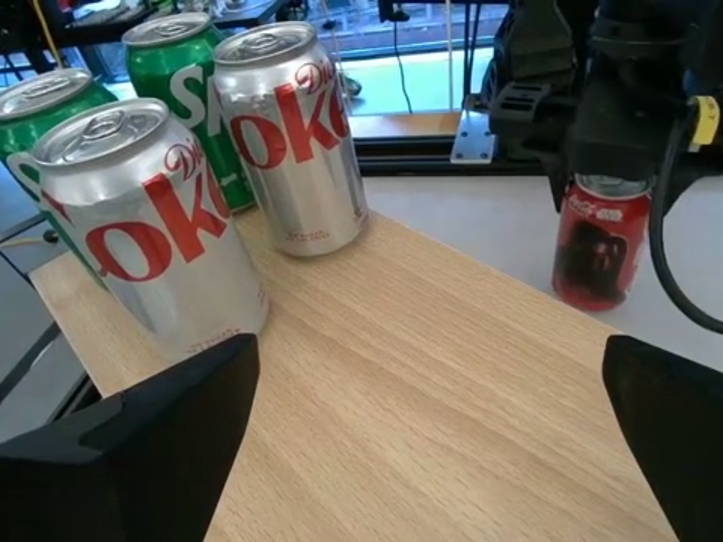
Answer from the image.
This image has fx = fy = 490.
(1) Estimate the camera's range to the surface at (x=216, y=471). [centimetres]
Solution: About 8.8 centimetres.
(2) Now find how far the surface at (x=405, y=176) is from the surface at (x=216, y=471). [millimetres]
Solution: roughly 559 millimetres
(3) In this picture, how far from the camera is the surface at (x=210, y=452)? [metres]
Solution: I'd say 0.086 metres.
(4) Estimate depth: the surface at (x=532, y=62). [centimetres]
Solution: It's roughly 48.5 centimetres from the lens.
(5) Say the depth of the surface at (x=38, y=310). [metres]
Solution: Close to 1.878 metres.
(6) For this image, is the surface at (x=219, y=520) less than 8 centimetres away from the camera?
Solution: Nope.
